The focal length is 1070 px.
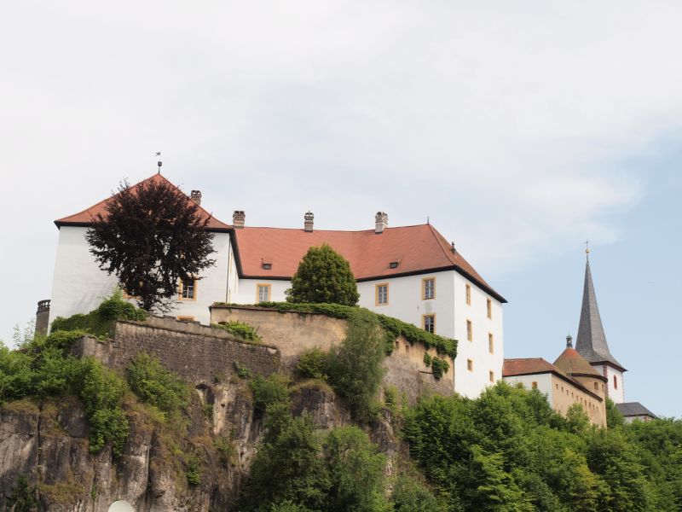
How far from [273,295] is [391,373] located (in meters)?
13.4

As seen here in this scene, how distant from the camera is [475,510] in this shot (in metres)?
46.8

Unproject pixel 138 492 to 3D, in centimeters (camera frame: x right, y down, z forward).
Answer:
(-745, 871, 3925)

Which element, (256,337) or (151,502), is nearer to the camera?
(151,502)

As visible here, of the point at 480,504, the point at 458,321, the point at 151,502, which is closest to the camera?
the point at 151,502

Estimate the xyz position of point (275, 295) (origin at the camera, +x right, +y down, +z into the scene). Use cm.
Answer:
(-390, 237, 6384)

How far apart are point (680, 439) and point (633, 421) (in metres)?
9.58

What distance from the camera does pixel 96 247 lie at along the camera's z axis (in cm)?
4975

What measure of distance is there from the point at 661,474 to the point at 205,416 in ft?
97.2

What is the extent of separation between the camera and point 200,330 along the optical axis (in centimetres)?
4588

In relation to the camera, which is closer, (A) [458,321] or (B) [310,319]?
(B) [310,319]

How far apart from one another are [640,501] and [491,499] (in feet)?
35.9

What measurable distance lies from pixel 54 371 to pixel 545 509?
897 inches

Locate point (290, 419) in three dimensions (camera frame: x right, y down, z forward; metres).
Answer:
(-2.09, 6.72, 43.91)

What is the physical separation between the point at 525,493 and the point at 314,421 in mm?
10265

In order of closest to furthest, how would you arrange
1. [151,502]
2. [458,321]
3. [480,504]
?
[151,502] < [480,504] < [458,321]

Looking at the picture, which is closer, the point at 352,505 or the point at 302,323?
the point at 352,505

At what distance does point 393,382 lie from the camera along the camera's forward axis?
52.5 metres

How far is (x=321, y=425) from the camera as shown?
4584 cm

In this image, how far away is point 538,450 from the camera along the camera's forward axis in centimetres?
5175

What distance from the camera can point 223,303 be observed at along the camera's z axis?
166 ft

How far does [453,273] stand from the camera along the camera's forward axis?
60.7 metres

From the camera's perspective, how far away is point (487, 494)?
4678cm
